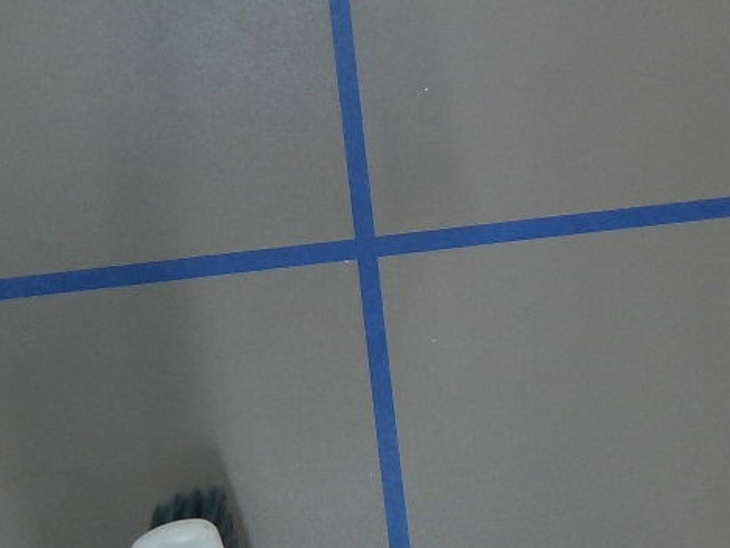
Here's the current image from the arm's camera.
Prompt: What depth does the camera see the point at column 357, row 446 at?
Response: about 0.343 meters

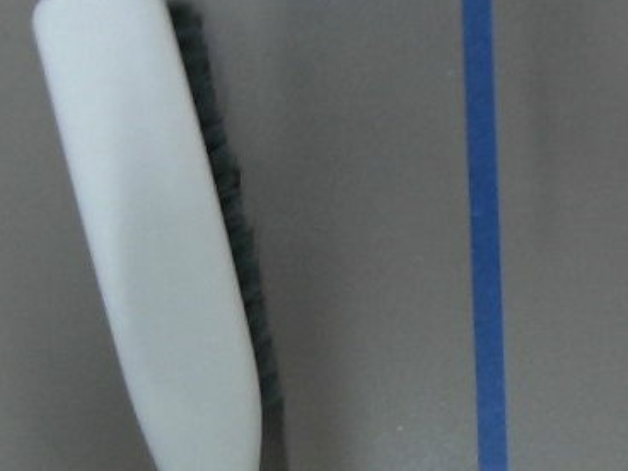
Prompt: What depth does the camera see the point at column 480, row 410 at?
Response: about 0.270 meters

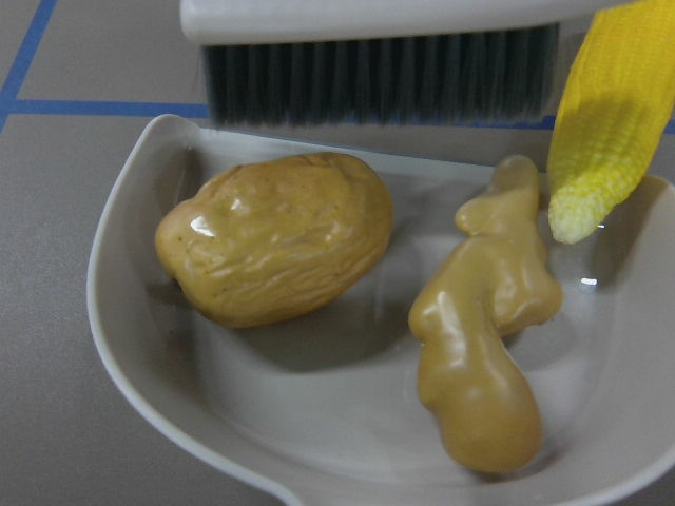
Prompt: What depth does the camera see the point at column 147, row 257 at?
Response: about 0.205 meters

